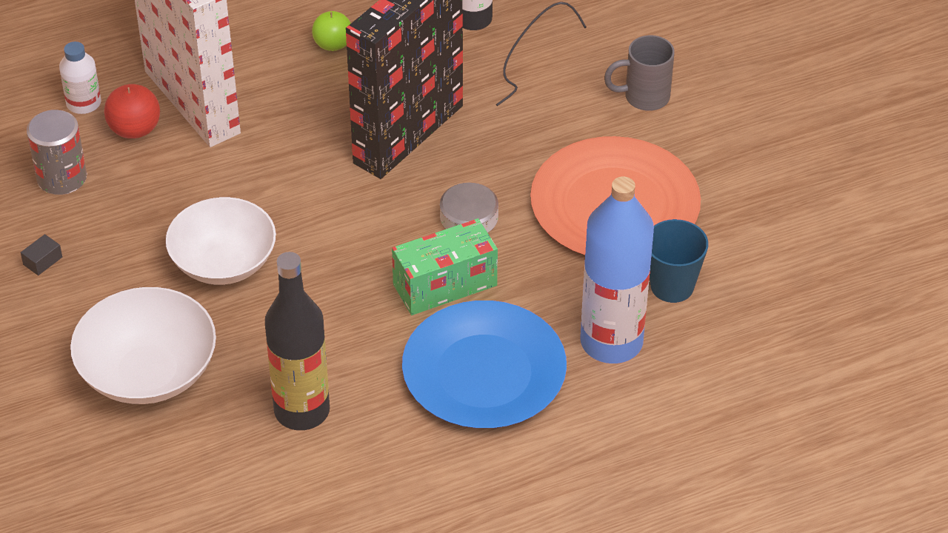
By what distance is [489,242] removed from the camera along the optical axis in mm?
3134

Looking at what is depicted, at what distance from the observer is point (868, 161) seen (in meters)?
3.352

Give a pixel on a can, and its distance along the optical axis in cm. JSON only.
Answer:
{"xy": [469, 206], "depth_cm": 324.1}

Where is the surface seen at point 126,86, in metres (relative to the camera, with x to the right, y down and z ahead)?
(-0.519, -0.269, 3.349)

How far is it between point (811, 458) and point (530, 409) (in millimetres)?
379

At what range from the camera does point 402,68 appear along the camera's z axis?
3.216 metres

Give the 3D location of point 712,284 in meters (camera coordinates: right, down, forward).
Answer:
(0.340, 0.026, 3.189)

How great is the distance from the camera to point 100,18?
3557mm

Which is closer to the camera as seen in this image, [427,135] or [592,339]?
[592,339]

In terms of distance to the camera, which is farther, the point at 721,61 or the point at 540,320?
the point at 721,61

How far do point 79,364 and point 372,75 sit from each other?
1.894 feet

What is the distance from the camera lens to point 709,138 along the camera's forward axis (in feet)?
11.097

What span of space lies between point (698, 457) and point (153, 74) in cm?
106.7

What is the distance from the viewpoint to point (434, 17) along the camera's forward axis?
322.0 centimetres

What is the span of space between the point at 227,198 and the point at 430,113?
1.119 ft

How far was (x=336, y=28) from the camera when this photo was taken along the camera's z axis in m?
3.467

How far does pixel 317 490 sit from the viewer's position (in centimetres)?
294.9

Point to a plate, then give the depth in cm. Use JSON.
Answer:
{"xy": [484, 363], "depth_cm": 308.7}

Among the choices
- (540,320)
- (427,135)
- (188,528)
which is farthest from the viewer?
(427,135)
